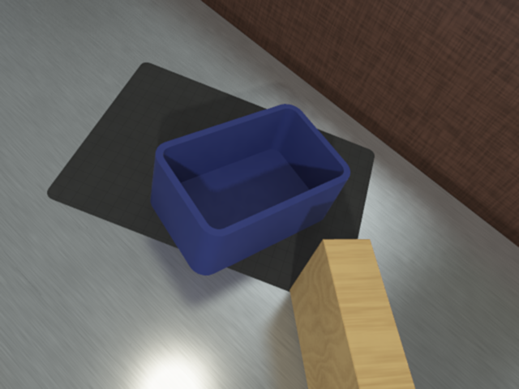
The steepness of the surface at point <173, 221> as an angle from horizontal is 90°.
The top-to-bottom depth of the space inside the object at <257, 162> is 7.9 centimetres.
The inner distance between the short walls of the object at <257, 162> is 18.6 centimetres.
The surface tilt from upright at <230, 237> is 1°.
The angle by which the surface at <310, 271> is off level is 90°.
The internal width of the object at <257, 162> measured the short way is 11.5 centimetres.
